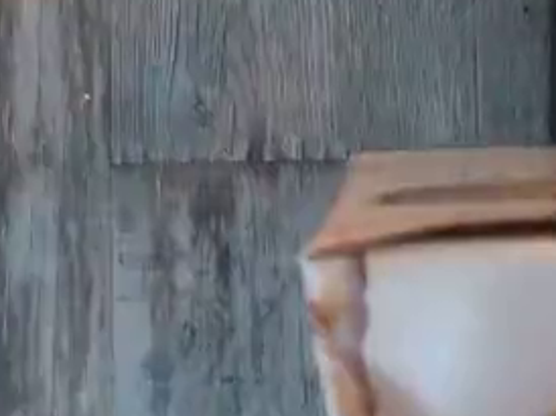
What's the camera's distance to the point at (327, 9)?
around 0.439 m
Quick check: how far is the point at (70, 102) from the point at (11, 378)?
around 0.100 m
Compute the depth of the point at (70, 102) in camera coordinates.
around 0.441 m
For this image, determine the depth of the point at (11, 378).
around 0.445 m
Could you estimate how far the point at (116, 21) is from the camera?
around 0.439 m
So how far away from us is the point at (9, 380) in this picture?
around 0.445 m
